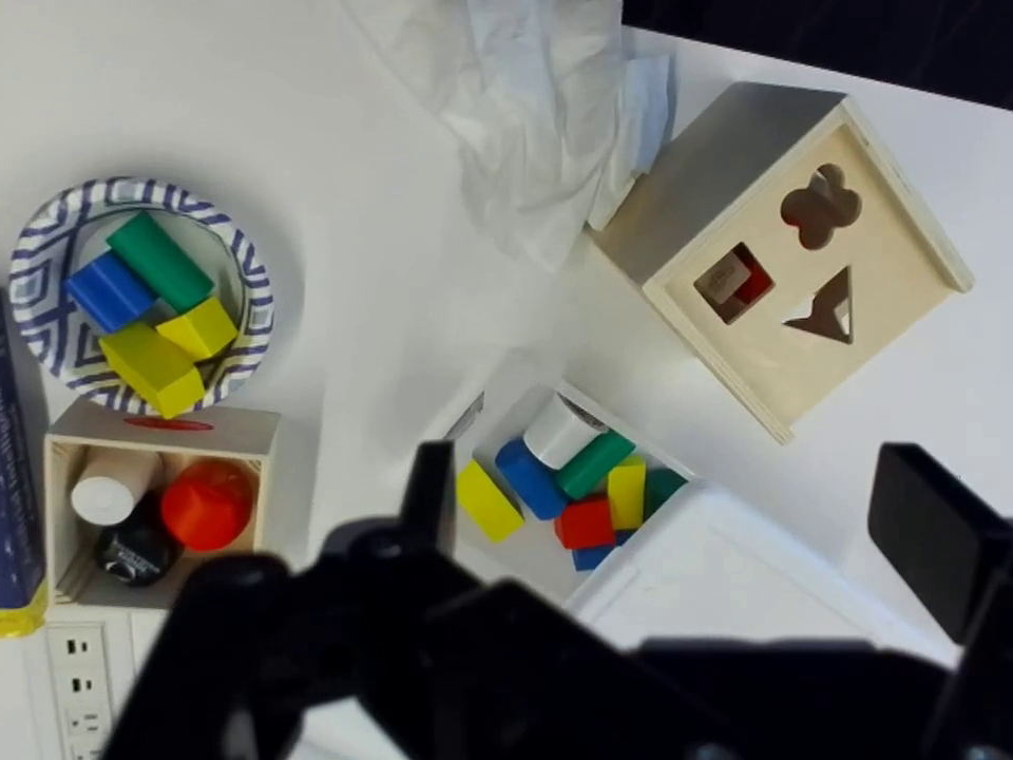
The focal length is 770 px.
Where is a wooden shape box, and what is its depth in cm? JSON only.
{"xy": [790, 279], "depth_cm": 43.6}
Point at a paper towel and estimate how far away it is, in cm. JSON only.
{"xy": [532, 128], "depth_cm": 49.2}
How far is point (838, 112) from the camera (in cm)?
40.0
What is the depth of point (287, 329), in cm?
52.6
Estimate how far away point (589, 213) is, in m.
0.52
